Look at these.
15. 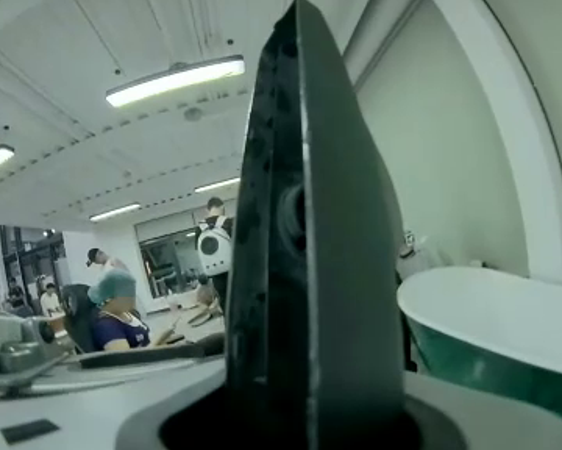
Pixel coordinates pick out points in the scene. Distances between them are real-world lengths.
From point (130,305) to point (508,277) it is 80.6 inches.
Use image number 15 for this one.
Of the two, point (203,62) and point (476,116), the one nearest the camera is point (476,116).
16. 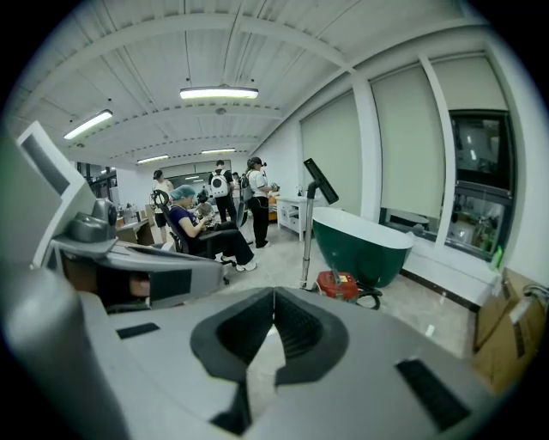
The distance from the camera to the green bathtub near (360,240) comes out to 41.9 inches.
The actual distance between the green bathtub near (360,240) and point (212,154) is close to 214.6 inches.
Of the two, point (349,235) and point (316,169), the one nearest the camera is point (316,169).
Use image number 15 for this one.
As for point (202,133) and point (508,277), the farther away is point (202,133).
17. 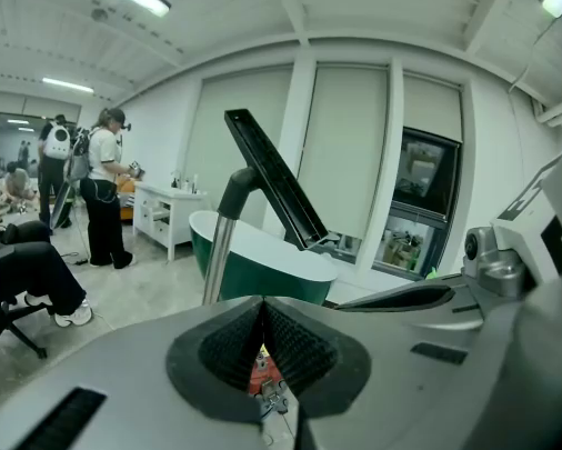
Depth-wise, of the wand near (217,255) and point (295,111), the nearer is the wand near (217,255).
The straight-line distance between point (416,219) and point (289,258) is 51.1 inches.
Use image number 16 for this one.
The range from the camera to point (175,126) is 91.9 inches.
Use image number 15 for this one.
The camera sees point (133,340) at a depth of 40.7 inches.
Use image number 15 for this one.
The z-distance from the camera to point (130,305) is 44.9 inches.
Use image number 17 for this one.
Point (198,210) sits 72.8 inches from the camera.
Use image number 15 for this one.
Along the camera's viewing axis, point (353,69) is 85.3 inches out.
